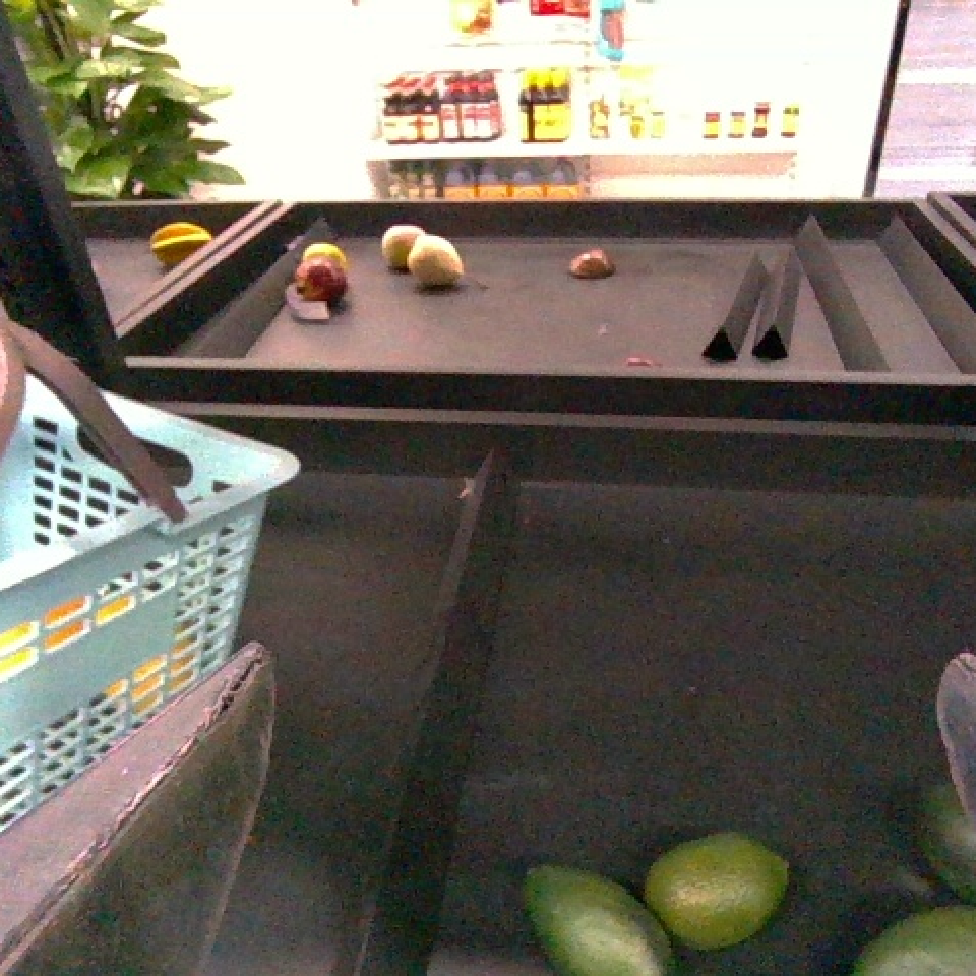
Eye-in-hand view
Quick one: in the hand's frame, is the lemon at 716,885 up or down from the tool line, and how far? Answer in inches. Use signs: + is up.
-13.1
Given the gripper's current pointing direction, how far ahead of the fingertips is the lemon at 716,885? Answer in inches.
7.8
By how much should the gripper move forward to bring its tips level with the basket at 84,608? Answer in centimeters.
22.3
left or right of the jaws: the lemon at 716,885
right
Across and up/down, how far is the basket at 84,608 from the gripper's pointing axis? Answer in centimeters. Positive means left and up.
+22.2, -16.3
